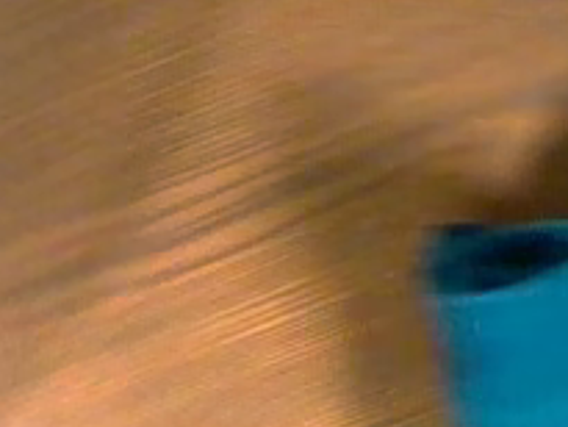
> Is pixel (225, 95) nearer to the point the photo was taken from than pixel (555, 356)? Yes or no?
no
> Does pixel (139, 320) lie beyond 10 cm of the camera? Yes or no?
yes
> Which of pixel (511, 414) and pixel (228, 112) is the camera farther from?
pixel (228, 112)
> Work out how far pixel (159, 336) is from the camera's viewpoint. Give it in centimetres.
32.0 cm
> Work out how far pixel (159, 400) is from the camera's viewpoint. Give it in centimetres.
31.9 cm
